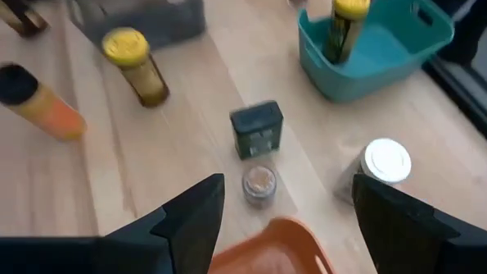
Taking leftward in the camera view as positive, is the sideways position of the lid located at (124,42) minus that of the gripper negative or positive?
positive
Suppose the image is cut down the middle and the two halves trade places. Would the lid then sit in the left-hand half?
no
